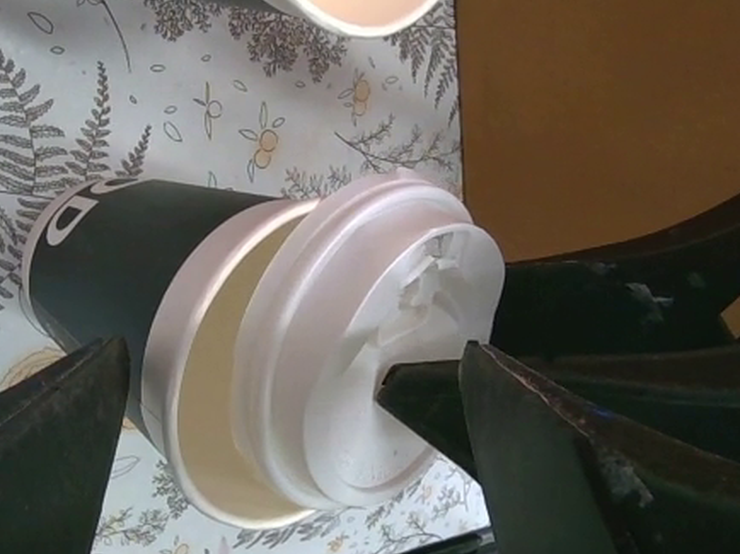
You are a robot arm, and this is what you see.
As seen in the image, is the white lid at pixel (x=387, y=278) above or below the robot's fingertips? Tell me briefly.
In the image, the white lid at pixel (x=387, y=278) is above the robot's fingertips.
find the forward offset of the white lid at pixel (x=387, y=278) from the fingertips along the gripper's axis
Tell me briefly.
Around 1.0cm to go.
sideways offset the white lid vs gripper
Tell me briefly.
About 2.0cm to the right, I think.
